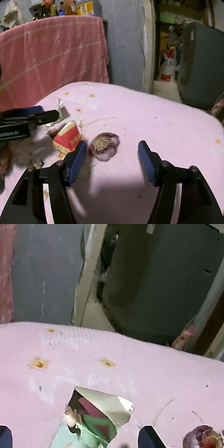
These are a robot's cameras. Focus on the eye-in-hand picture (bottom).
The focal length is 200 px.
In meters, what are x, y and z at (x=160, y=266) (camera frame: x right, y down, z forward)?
(0.267, -0.369, 0.997)

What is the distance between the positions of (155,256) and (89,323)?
61.0 cm

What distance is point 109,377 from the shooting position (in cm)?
18.0

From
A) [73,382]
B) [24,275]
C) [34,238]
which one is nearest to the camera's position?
[73,382]

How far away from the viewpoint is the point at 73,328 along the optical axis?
0.234m

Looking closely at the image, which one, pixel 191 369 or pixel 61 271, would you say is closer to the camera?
pixel 191 369

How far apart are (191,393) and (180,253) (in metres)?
0.966

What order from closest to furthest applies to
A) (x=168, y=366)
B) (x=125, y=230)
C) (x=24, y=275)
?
1. (x=168, y=366)
2. (x=24, y=275)
3. (x=125, y=230)

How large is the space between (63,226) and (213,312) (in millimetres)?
819

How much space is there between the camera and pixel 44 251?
507mm

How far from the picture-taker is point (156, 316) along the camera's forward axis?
118.4 cm

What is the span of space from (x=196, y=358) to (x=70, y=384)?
8.61 inches

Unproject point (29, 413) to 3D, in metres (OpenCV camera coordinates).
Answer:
(-0.055, 0.051, 0.119)

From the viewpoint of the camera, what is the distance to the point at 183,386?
216mm

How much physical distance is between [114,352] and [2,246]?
0.298 meters

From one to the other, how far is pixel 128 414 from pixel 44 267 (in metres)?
0.525

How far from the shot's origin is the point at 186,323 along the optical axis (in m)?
1.263

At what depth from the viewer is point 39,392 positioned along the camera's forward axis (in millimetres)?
136

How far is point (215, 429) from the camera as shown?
0.176 metres

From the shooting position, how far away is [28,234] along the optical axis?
46.5 centimetres

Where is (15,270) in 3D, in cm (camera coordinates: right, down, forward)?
(-26.2, -20.1, 50.8)

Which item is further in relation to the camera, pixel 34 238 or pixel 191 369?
pixel 34 238

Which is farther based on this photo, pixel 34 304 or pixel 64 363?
pixel 34 304
